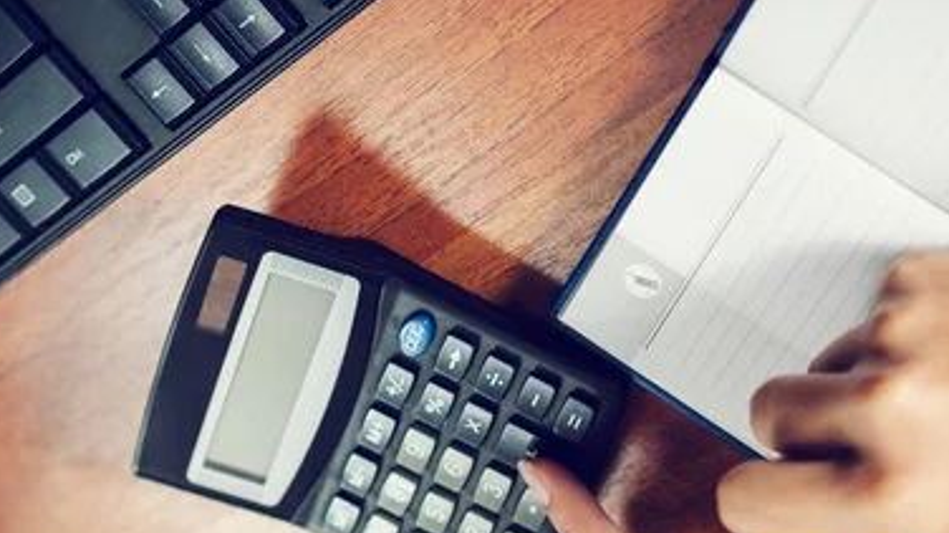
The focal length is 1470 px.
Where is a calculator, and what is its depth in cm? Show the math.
Pixel: (374, 410)
Opposite edges: (172, 324), (591, 481)
Size in pixels = √((591 - 172)² + (481 - 324)²) = 447 px
Actual size ≈ 16.1 cm
Distance from the camera = focal length × actual size / size in pixels = 1470 × 16.1 / 447 = 52.9 cm
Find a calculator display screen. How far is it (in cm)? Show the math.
Pixel: (268, 377)
Opposite edges: (233, 473), (304, 281)
Size in pixels = √((304 - 233)² + (473 - 281)²) = 205 px
Actual size ≈ 7.3 cm
Distance from the camera = focal length × actual size / size in pixels = 1470 × 7.3 / 205 = 52.3 cm
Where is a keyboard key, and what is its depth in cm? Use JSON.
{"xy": [16, 117], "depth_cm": 48.1}
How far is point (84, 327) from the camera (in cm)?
54.3
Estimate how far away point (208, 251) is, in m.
0.51
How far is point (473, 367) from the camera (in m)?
0.53
